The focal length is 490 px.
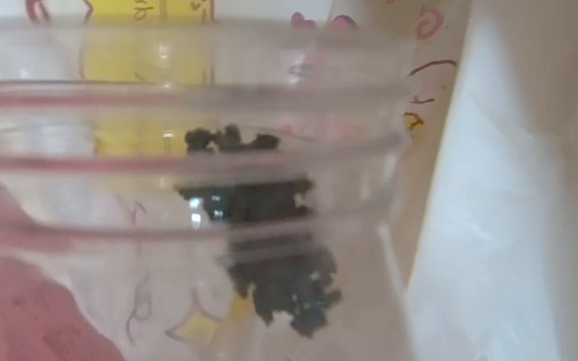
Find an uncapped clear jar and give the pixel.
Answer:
(137,302)

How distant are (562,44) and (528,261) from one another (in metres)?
0.059

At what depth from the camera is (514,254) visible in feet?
0.426

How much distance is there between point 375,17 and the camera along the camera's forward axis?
0.287 metres

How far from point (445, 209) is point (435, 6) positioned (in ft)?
0.525

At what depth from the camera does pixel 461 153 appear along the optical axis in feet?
0.453

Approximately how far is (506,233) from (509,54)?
1.80 inches

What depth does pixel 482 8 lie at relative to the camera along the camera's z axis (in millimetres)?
156

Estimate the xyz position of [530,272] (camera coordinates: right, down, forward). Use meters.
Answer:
(0.049, 0.019, 0.128)

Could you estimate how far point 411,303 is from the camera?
0.429ft

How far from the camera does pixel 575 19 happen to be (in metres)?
0.161

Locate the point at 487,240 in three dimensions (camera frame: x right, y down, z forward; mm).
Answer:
(42, 13, 131)

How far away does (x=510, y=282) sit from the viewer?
0.417ft

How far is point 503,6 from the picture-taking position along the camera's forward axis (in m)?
0.156
